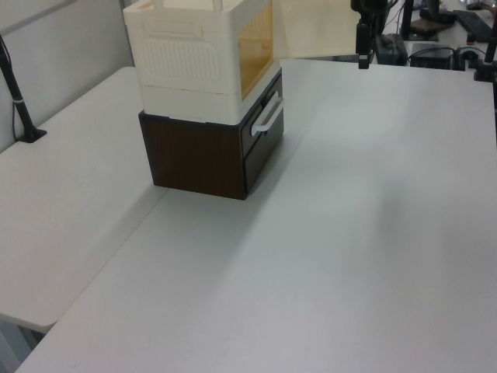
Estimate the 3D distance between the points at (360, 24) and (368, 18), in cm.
2.8
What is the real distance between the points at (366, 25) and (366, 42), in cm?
3.4
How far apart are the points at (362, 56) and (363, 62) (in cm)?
1.5
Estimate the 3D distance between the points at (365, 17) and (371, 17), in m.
0.018
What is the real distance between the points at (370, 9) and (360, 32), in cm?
4.8
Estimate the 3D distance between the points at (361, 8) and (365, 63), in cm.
11.3
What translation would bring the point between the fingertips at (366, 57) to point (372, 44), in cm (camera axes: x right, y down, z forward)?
1.8, -3.4, 2.2
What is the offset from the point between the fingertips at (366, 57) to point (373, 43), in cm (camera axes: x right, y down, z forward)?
2.0, -3.7, 1.8
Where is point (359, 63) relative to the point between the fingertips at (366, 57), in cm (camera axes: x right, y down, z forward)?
-2.6, 2.3, -3.7
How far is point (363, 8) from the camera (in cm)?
95.4
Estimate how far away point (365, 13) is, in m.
0.959
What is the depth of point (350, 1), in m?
0.972
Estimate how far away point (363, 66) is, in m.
1.017
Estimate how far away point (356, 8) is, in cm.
96.4
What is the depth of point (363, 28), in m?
0.949
